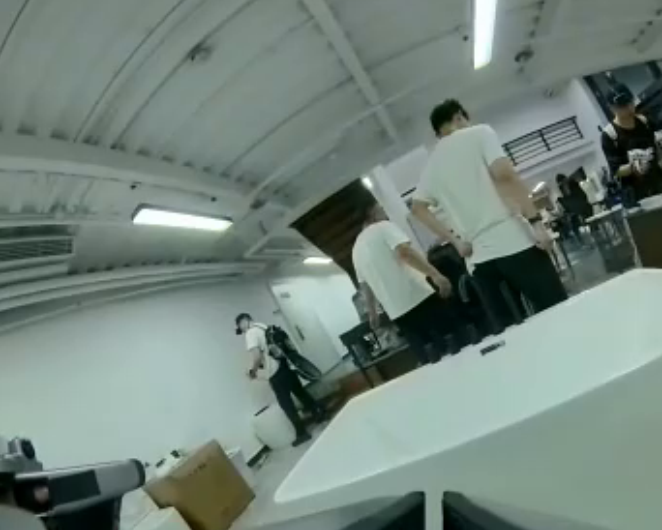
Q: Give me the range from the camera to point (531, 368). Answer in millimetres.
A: I'd say 602 mm.
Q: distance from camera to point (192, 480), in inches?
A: The camera is 78.2 in from point (192, 480).
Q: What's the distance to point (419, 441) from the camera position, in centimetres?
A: Point (419, 441) sits about 57.7 cm away.
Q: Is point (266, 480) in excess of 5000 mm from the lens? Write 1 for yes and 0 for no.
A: 0
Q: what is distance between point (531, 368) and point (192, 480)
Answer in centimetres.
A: approx 261.2 cm
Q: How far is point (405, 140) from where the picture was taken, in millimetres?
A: Looks like 3876 mm.
